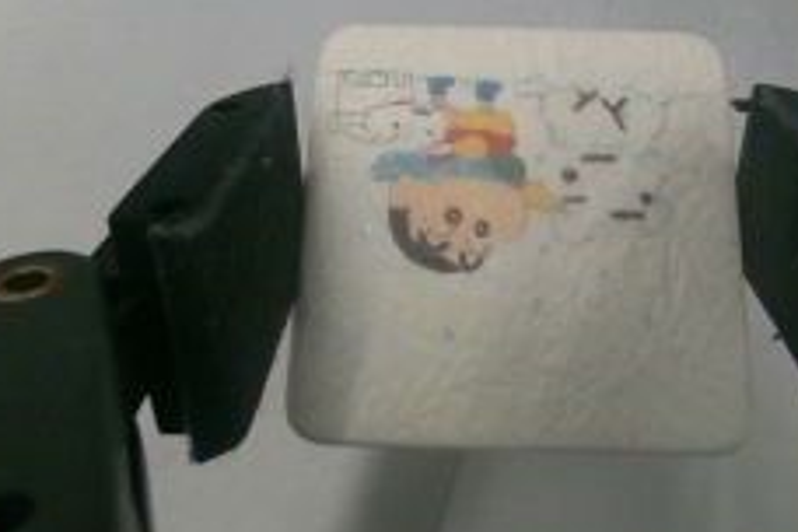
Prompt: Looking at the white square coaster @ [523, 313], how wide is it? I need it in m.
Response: 0.05 m

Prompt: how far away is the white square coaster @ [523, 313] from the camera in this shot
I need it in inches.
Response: 3 in

